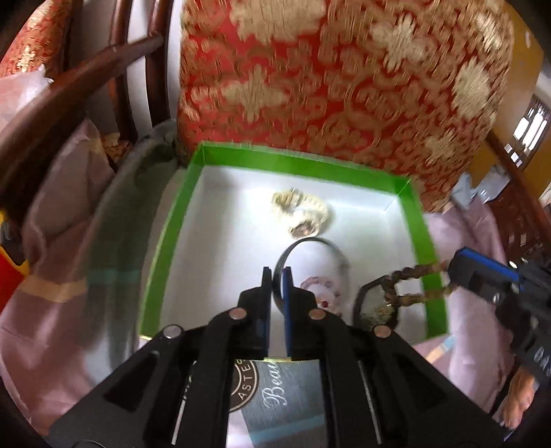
checking depth order, the spot at pixel (183, 79) or the spot at pixel (252, 41) nearer the camera?
The spot at pixel (252, 41).
checking depth order, the spot at pixel (267, 197) or the spot at pixel (318, 263) nearer the camera?
The spot at pixel (318, 263).
checking depth order, the spot at pixel (293, 86) or the spot at pixel (333, 53) nearer the camera?
The spot at pixel (333, 53).
How far off is the spot at pixel (267, 197) from the spot at pixel (333, 53)?
About 18.9 centimeters.
At what distance from the camera does the spot at pixel (118, 224) appear?
About 16.1 centimeters.
